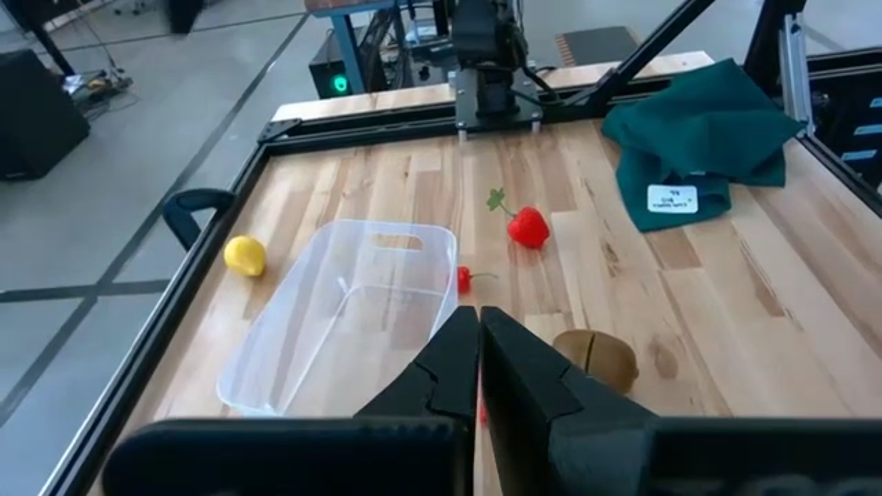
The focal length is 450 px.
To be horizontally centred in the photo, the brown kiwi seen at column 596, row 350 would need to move left.
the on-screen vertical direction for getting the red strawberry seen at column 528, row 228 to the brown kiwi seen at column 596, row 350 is down
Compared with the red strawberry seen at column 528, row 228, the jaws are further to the left in the image.
